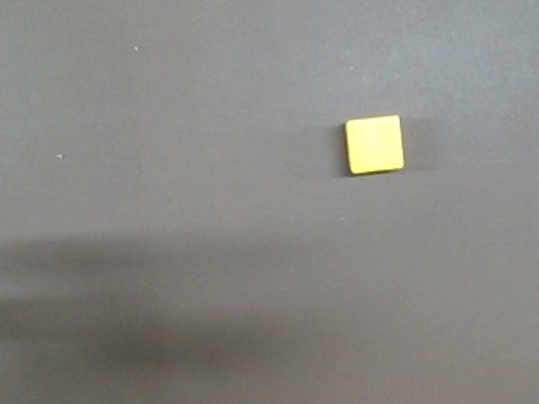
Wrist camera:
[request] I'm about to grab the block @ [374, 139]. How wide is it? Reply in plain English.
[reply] About 5.1 cm, judging by the image.
